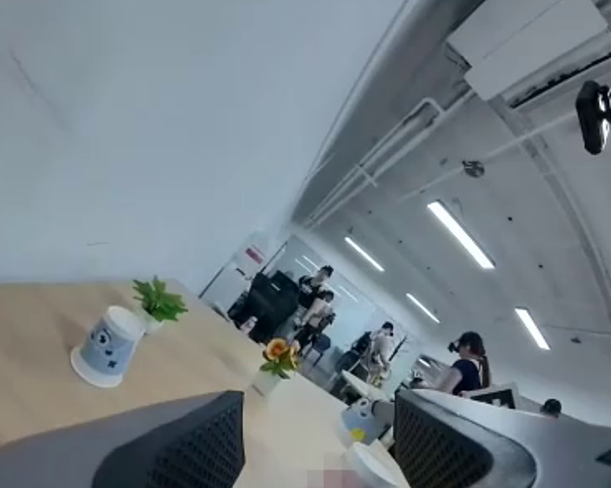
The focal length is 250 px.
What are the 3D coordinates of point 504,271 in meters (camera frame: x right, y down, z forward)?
(3.543, 0.421, 3.661)

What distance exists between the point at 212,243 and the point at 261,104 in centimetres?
88.6

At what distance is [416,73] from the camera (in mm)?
2227

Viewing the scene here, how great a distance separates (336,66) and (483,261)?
9.901 feet

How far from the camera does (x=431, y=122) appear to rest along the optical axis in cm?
194.6

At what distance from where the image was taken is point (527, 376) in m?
3.401

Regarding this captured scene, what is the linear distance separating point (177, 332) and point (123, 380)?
0.275 metres

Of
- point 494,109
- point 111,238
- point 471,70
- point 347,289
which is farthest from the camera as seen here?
point 347,289

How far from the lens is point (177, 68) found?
337mm

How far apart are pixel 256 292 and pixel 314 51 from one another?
1990mm

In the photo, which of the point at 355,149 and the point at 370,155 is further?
the point at 355,149

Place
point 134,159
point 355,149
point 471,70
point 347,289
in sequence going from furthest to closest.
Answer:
point 347,289, point 355,149, point 471,70, point 134,159

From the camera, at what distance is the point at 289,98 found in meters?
0.817

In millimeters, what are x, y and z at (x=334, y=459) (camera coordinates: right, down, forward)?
(60, 486, 441)

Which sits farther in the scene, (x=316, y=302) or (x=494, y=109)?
(x=316, y=302)

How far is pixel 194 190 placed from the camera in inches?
28.55

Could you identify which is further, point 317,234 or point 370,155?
point 317,234

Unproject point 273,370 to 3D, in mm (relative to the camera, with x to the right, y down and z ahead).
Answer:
(-79, 297, 541)

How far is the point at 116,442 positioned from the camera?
0.133ft

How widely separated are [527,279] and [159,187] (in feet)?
16.525

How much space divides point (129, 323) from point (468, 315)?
6.203 meters

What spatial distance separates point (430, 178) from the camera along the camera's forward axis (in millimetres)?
3493

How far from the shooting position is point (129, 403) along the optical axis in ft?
0.791
